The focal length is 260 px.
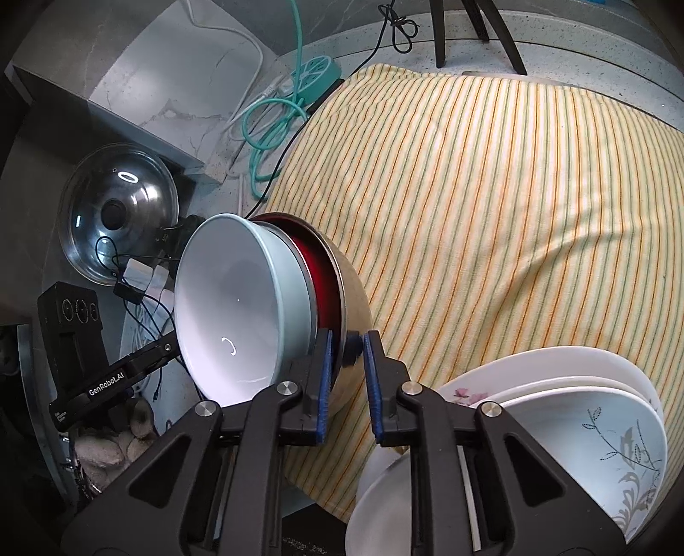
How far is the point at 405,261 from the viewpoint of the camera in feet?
0.576

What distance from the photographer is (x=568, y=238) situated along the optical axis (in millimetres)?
115

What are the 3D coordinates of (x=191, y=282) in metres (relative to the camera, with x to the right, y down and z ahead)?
(-0.103, 0.008, 0.158)

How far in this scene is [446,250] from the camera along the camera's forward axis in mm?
160

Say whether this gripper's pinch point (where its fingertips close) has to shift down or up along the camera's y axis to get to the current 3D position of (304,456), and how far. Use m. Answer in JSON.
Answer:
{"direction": "down", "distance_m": 0.120}

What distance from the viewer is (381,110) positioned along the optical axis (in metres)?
0.227

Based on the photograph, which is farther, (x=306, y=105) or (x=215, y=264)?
(x=306, y=105)

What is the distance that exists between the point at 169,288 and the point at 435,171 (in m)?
0.472

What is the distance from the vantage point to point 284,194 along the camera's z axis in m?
0.260

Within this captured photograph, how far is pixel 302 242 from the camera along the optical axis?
0.138 metres

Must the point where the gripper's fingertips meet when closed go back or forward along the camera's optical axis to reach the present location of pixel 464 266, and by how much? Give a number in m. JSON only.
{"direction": "forward", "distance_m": 0.022}

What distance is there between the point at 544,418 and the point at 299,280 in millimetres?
146

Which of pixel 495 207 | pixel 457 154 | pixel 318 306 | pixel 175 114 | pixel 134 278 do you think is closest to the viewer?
pixel 318 306

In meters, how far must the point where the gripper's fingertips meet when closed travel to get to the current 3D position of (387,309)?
0.055

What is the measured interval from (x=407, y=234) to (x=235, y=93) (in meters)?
0.453

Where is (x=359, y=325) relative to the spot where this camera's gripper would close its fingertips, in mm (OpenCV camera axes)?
(7, -10, -1)

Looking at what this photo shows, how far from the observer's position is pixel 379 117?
225 mm

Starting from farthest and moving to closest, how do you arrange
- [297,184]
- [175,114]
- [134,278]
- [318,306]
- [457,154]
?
[134,278], [175,114], [297,184], [457,154], [318,306]

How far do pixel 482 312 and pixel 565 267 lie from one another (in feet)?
0.202

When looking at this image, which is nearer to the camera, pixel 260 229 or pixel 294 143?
pixel 260 229

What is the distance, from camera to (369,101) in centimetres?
23.8

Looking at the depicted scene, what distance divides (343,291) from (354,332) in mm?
20

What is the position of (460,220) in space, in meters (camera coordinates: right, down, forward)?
(0.077, -0.033, 0.159)

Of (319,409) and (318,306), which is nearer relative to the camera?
(319,409)

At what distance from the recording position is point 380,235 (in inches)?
7.54

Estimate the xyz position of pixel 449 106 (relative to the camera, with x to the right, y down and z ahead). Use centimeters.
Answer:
(9.3, -14.5, 18.7)

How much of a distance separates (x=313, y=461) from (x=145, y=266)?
432mm
